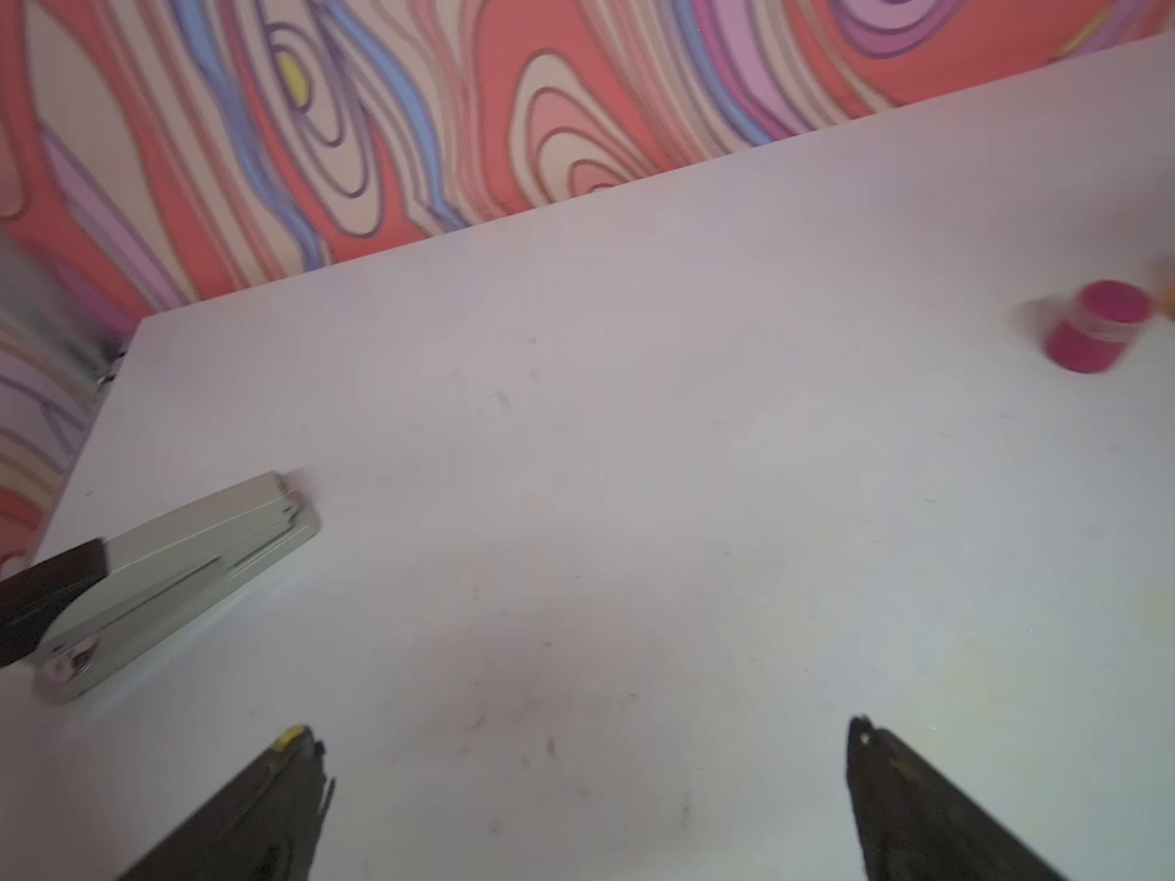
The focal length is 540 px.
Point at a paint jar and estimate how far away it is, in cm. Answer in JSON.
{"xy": [1110, 312], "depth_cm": 27.4}
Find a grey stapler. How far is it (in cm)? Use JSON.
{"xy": [83, 610], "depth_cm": 26.1}
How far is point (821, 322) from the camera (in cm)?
34.7
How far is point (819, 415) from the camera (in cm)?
30.6
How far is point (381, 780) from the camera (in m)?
0.23
